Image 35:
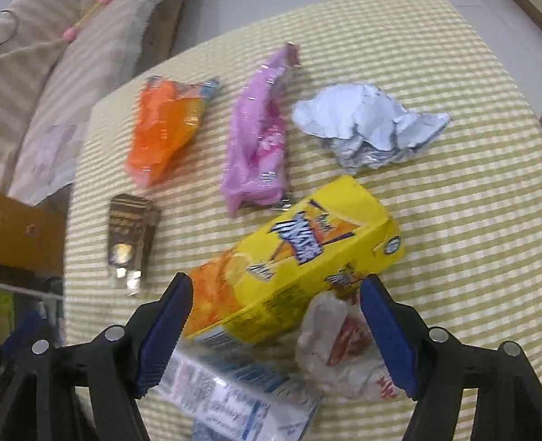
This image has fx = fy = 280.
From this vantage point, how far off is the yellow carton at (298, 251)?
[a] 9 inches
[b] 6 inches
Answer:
b
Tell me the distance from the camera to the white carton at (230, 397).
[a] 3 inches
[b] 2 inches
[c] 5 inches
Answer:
c
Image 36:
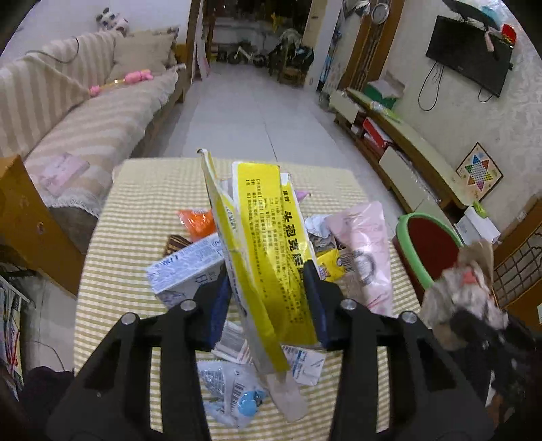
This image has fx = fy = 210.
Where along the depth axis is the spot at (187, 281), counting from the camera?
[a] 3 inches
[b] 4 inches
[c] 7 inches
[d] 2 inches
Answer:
c
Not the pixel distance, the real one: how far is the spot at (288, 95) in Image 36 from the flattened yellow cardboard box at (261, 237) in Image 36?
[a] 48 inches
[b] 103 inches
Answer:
b
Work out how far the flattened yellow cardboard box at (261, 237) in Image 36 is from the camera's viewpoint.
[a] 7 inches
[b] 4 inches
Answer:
b
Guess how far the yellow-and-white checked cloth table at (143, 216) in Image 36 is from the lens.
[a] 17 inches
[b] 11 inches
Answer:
b
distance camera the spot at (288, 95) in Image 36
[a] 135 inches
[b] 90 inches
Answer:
b
